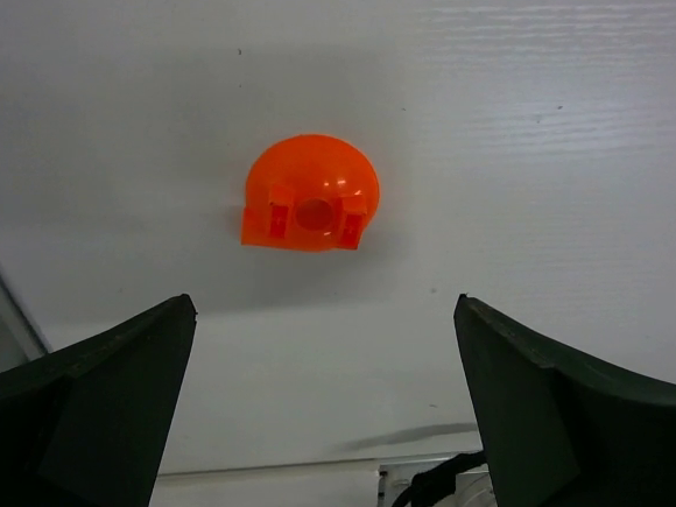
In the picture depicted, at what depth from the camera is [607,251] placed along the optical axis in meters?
0.188

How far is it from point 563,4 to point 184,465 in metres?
0.291

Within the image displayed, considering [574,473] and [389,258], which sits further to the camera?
[389,258]

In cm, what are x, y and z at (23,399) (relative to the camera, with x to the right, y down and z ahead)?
(-4.9, 2.3, 7.2)

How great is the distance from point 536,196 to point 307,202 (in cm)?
8.6

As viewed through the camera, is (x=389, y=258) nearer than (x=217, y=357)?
Yes

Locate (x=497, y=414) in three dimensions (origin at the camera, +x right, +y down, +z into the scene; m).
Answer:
(0.039, 0.039, 0.111)

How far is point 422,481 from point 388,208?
16.4cm

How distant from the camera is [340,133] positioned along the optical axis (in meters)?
0.150

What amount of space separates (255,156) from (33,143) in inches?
2.77

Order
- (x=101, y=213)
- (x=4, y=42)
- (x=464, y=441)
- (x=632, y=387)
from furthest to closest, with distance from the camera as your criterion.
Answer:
1. (x=464, y=441)
2. (x=101, y=213)
3. (x=4, y=42)
4. (x=632, y=387)

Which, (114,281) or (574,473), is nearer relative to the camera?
(574,473)

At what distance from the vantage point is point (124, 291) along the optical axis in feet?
0.612

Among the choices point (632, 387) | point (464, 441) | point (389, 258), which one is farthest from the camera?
point (464, 441)

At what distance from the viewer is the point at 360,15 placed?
0.419ft

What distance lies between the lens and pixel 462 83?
0.465 feet

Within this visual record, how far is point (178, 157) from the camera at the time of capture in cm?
15.1

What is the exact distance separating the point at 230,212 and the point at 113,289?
2.47 inches

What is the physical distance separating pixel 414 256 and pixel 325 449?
15.0 centimetres

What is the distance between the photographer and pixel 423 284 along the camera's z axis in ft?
0.636

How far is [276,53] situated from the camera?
0.133m

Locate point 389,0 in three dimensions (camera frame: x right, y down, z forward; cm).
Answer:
(1.4, -7.1, 12.6)

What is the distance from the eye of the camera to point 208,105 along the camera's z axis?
141 millimetres
